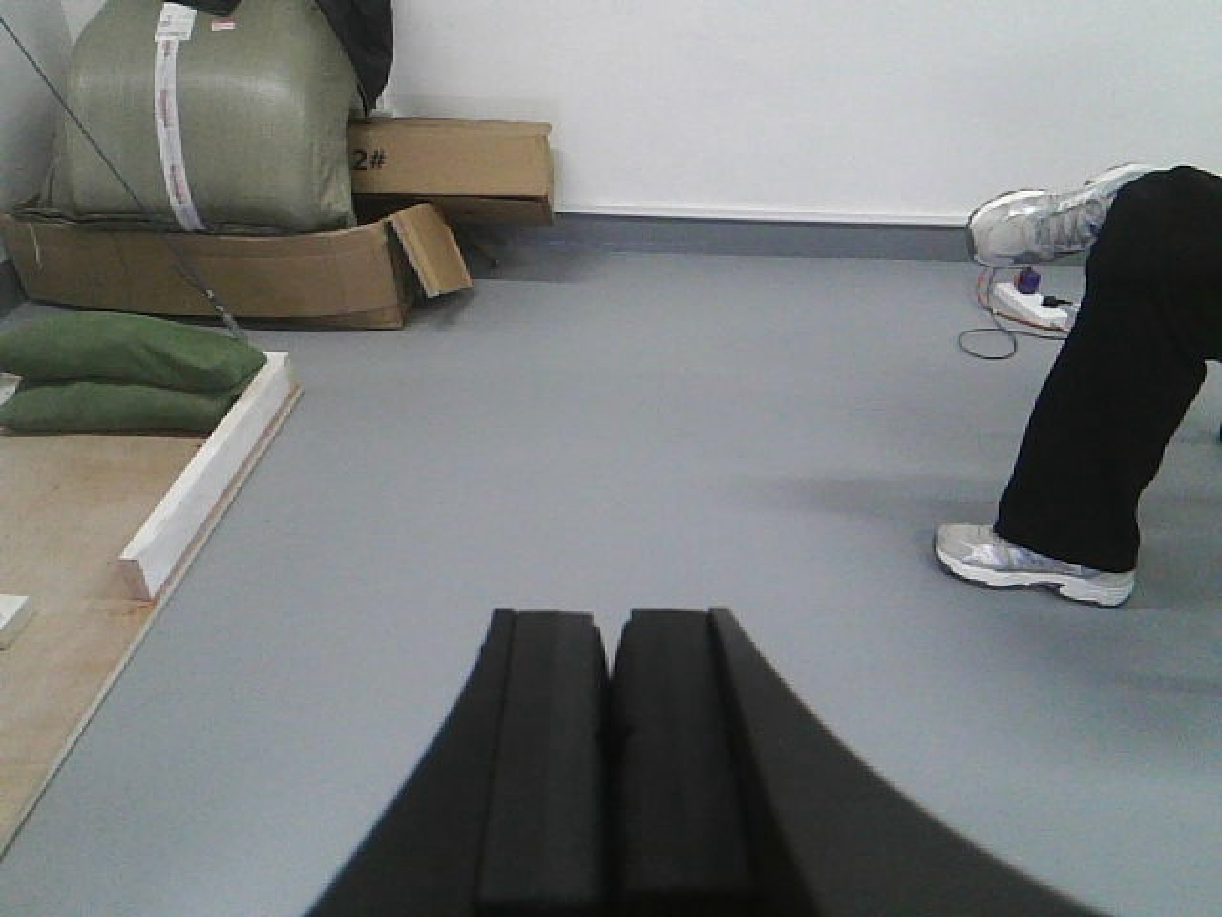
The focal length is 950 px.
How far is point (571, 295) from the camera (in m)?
2.453
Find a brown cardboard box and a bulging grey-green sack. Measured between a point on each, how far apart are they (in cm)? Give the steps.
Brown cardboard box: at (485, 170), depth ≈ 231.5 cm
Bulging grey-green sack: at (264, 81), depth ≈ 202.8 cm
Gap across the image ≈ 44.7 cm
Depth gap = 231.5 - 202.8 = 28.7 cm
Straight-line distance = sqrt(gap across the image^2 + depth gap^2) = sqrt(44.7^2 + 28.7^2) = 53.1 cm
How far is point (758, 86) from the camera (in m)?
2.447
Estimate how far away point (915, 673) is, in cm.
134.7
